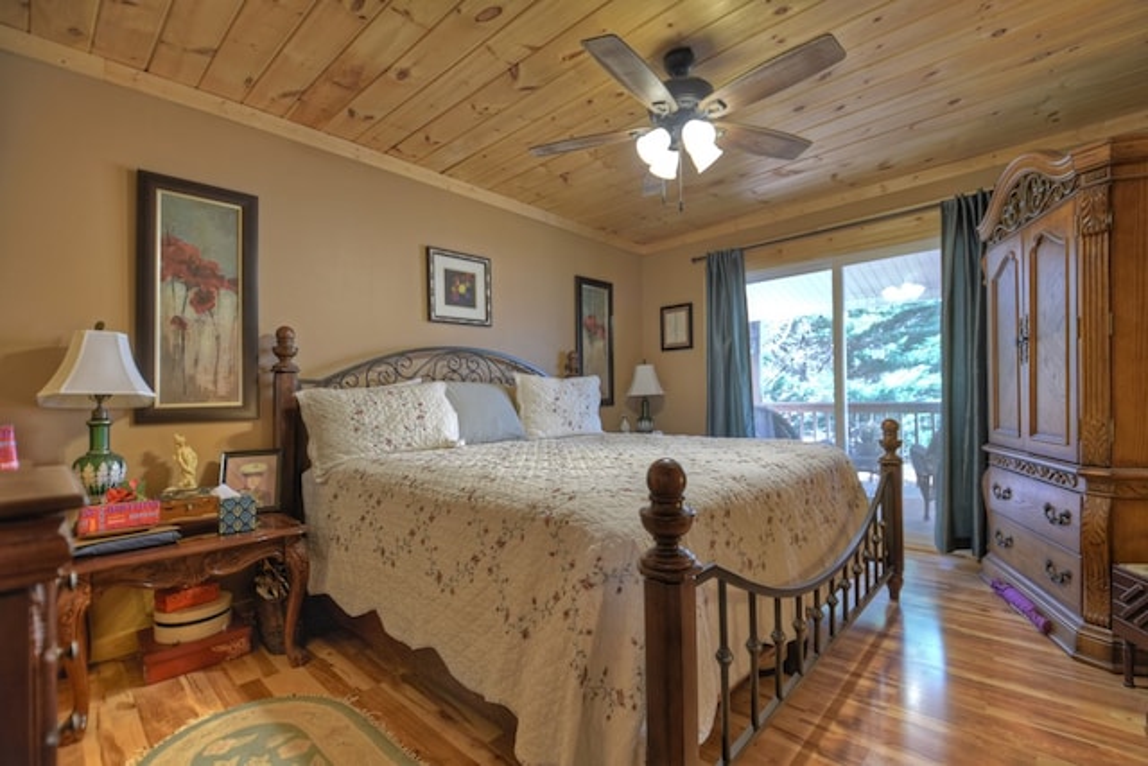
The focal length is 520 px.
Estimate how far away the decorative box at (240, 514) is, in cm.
200.4
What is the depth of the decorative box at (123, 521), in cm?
179.8
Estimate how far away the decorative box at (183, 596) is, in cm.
210.5
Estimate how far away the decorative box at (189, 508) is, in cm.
199.7
